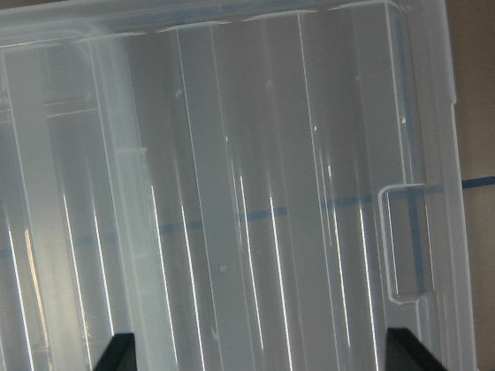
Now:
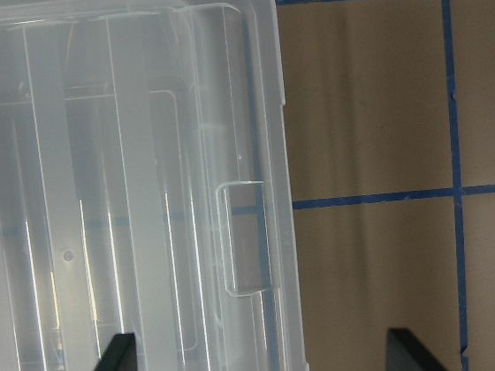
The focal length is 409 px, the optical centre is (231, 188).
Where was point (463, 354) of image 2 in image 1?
hidden
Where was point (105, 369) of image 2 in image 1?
on the gripper
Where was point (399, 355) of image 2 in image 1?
on the gripper
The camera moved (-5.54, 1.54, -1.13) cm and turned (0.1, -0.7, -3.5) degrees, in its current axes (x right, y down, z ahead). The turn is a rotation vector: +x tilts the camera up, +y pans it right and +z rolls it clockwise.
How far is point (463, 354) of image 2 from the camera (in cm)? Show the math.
Same point in image 1: hidden, so can't triangulate
Depth by eye: about 50.3 cm
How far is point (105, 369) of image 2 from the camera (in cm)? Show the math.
Same point in image 1: it moves with the camera, so can't triangulate
Depth by eye: about 12.0 cm
